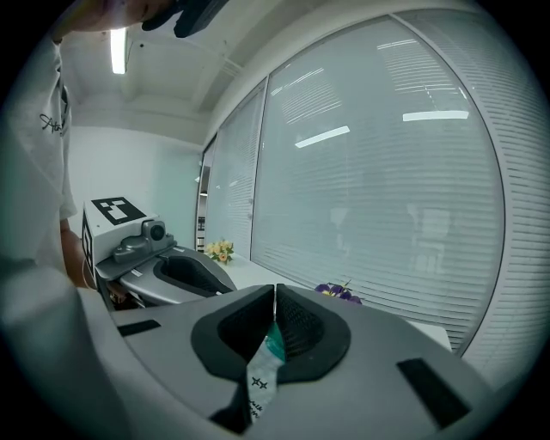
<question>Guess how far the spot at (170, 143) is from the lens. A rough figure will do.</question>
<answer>It's about 179 centimetres away.</answer>
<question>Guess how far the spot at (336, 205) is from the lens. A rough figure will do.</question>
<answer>It's about 45 centimetres away.</answer>
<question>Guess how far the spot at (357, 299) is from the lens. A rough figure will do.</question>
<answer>It's about 20 centimetres away.</answer>
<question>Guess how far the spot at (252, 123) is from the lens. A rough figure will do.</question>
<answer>It's about 90 centimetres away.</answer>
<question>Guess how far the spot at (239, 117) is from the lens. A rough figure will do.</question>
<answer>It's about 110 centimetres away.</answer>
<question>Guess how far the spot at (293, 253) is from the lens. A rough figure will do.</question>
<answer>It's about 58 centimetres away.</answer>
